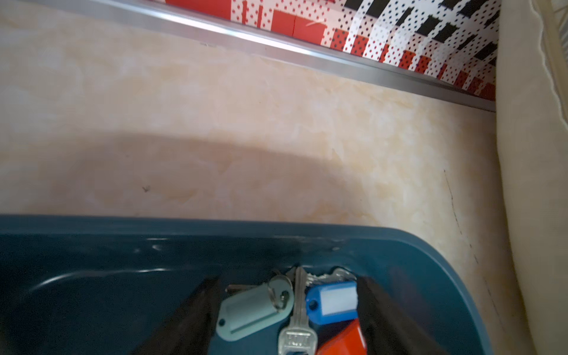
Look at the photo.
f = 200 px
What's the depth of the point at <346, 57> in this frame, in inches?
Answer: Approximately 10.4 in.
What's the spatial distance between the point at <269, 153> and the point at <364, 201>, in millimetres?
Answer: Approximately 94 mm.
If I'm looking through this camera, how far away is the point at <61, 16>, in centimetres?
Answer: Approximately 15.5 cm.
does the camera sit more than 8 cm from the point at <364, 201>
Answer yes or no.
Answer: Yes.
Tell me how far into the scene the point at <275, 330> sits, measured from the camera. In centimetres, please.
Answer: Approximately 12.4 cm.
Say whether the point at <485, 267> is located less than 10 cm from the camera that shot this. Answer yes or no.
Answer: No.
